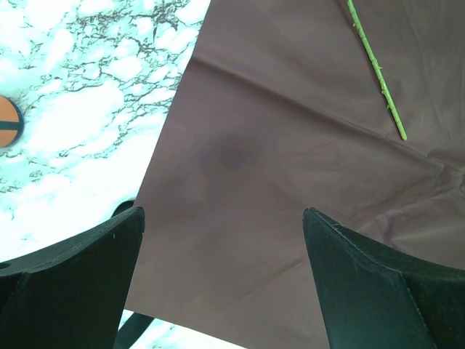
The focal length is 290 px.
so is the long green stem left of the tool tip or what
No
how far forward must the claw go to be level with the long green stem
A rough figure will do. Say it as you would aloud.
Twenty centimetres
